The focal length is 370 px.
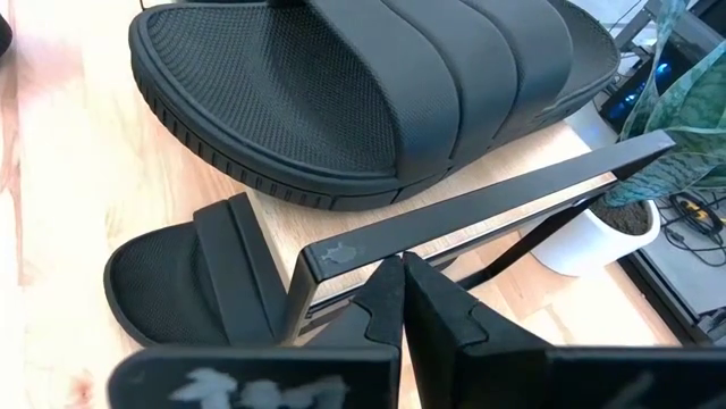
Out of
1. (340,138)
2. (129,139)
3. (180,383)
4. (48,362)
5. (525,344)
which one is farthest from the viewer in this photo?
(129,139)

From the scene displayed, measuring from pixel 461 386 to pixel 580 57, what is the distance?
222mm

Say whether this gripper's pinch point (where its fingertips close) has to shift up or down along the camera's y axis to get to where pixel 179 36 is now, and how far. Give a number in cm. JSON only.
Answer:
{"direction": "up", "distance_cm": 8.0}

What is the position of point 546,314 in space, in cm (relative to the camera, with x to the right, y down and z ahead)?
(16.1, 9.6, 32.3)

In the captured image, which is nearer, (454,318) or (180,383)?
(180,383)

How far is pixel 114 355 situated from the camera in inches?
8.74

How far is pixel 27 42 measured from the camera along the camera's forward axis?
33.0 cm

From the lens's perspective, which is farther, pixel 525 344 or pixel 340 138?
pixel 340 138

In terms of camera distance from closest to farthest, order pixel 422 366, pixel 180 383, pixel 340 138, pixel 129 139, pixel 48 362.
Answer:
1. pixel 180 383
2. pixel 422 366
3. pixel 340 138
4. pixel 48 362
5. pixel 129 139

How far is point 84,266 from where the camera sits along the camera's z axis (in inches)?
9.59

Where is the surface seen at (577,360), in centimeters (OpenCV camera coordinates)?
(2.0, 1.5, 3.4)

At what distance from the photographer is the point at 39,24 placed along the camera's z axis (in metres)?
0.345

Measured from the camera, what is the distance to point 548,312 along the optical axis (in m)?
0.324

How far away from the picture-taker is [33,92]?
30.3cm

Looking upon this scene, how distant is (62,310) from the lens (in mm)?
227

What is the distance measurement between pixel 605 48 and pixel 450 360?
0.240m

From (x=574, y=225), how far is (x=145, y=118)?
1.240 ft

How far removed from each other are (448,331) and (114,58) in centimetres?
41.6

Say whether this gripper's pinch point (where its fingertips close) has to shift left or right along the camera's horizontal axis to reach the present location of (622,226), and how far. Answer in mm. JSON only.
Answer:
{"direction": "right", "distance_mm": 204}

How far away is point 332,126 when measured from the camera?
0.135 meters

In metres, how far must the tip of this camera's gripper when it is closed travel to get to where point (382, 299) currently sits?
0.036

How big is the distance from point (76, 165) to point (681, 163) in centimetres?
42.7

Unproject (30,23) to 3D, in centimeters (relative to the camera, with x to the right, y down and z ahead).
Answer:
(-31.5, -17.1, 34.3)

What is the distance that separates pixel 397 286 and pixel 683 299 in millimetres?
406

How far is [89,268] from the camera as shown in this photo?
0.244m

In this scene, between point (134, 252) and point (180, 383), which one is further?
point (134, 252)

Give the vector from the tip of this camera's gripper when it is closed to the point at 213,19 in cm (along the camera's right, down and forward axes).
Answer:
(-6.9, -9.0, 3.3)
